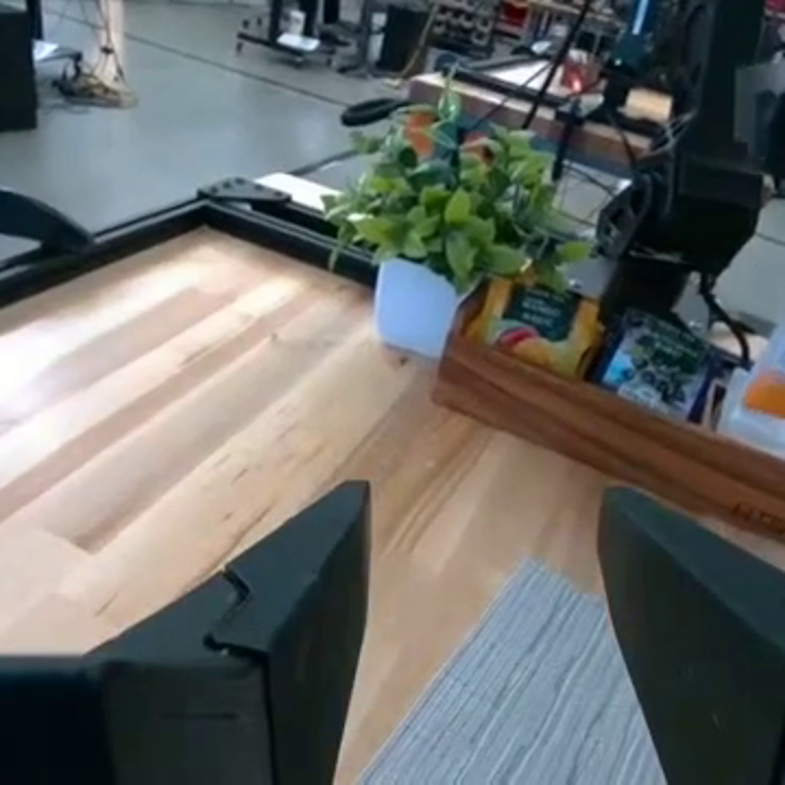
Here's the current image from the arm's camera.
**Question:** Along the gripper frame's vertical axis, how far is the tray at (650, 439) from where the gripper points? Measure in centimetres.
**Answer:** 10.8 down

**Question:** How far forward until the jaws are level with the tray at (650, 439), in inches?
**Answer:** 11.1

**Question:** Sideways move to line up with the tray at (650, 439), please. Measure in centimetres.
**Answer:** 11.4 to the right

